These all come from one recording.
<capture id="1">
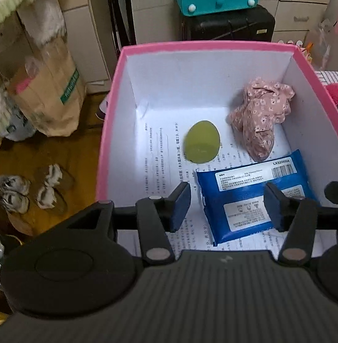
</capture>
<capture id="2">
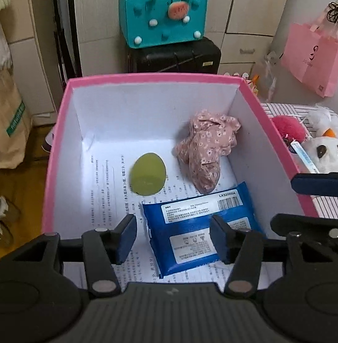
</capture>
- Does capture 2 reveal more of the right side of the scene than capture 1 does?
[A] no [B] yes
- B
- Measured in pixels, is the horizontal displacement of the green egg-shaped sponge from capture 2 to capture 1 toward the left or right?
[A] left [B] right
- B
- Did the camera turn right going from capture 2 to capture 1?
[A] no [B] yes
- A
